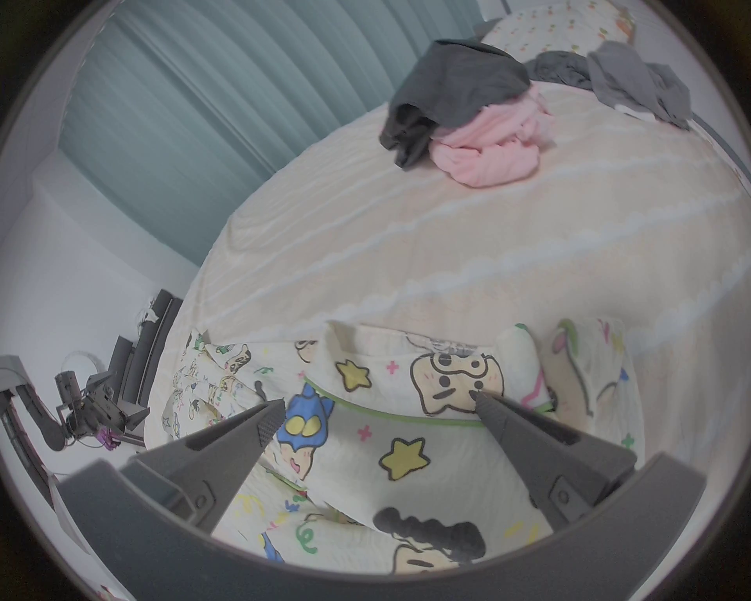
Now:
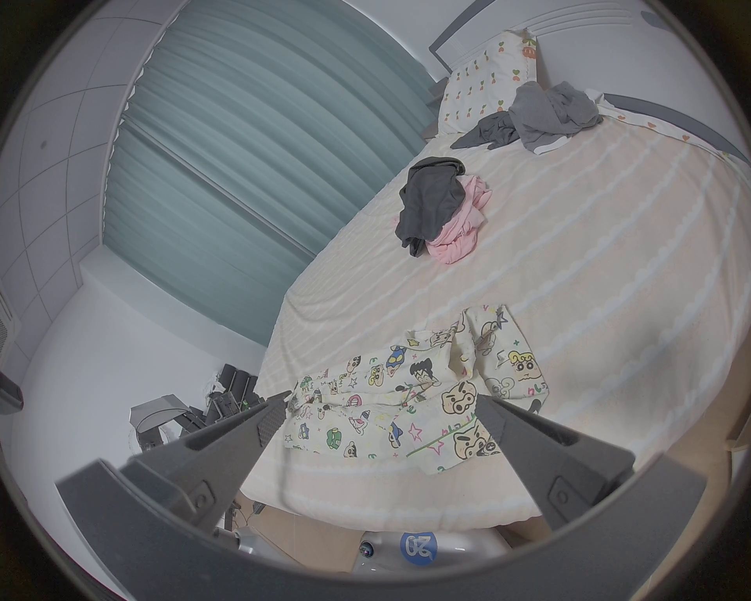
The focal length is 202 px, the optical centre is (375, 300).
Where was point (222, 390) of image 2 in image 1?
[154, 319]
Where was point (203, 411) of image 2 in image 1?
[133, 342]
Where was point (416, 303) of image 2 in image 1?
[383, 249]
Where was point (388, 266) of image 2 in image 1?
[352, 181]
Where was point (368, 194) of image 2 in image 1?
[360, 114]
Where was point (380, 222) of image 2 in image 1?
[362, 133]
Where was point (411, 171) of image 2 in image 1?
[435, 43]
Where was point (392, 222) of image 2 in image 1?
[377, 132]
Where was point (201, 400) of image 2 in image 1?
[133, 329]
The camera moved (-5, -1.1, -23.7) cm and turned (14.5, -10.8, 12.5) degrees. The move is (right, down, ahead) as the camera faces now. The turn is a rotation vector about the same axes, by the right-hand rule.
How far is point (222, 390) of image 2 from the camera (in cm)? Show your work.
Same point in image 1: (154, 319)
Lens distortion: too large to triangulate
Estimated depth ≈ 182.1 cm
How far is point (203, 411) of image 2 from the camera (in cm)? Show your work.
Same point in image 1: (133, 342)
Lens distortion: too large to triangulate
Estimated depth ≈ 162.5 cm
